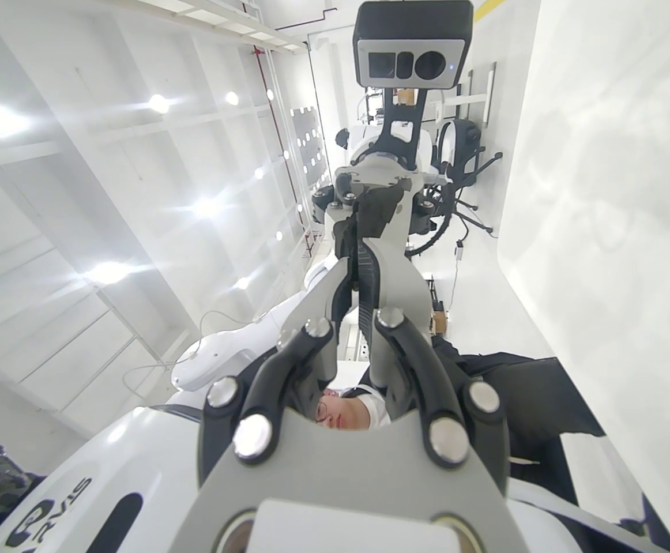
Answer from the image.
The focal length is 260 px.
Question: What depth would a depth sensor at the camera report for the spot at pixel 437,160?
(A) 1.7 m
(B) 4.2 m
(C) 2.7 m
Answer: (C)

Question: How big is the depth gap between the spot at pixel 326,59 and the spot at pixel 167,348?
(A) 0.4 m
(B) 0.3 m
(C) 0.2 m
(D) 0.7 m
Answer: (D)

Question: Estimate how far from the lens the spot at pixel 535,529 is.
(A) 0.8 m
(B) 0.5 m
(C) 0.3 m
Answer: (C)

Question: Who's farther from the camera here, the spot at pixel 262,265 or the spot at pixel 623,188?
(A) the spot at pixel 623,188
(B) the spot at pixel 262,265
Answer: (B)

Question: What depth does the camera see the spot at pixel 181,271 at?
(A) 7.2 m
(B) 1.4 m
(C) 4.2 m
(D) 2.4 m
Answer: (C)

